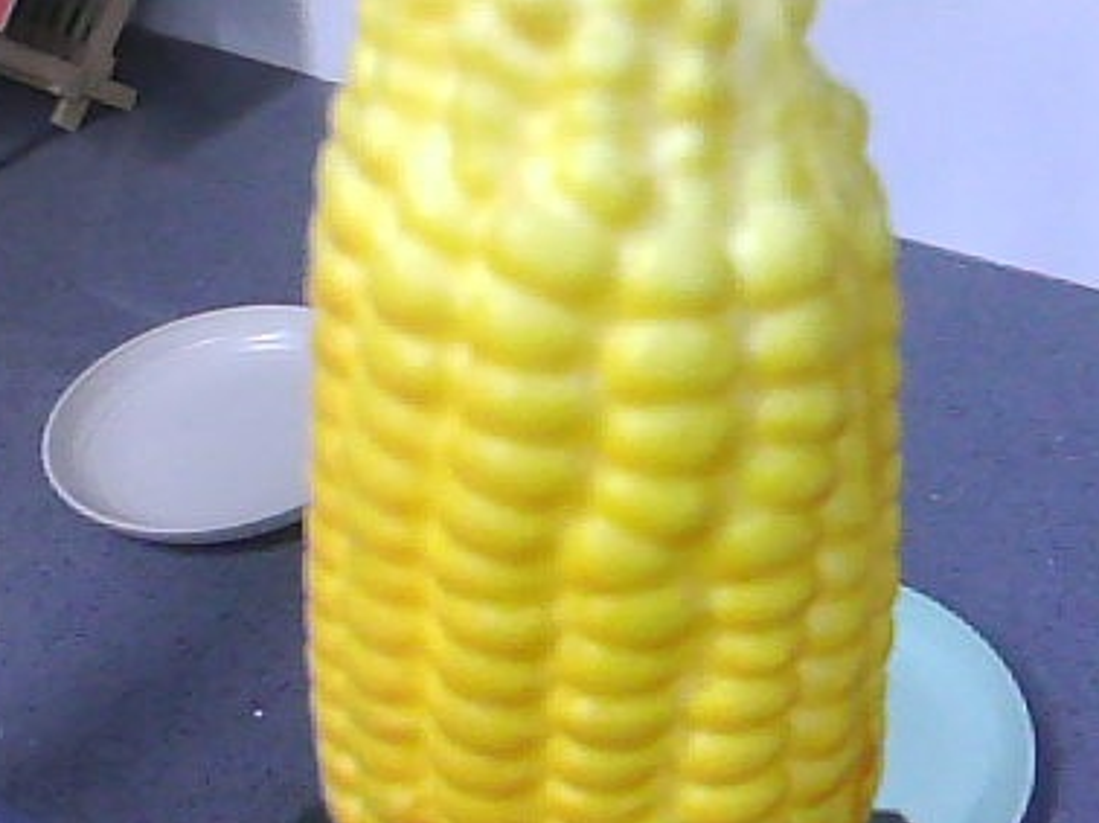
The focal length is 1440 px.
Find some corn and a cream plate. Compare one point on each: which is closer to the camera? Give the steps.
Corn: at (606, 452), depth ≈ 7.8 cm
Cream plate: at (181, 437), depth ≈ 82.7 cm
Compare the depths: 7.8 < 82.7
Answer: corn
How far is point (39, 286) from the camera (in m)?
0.96
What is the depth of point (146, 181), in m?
1.05
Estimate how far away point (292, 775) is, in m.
0.66
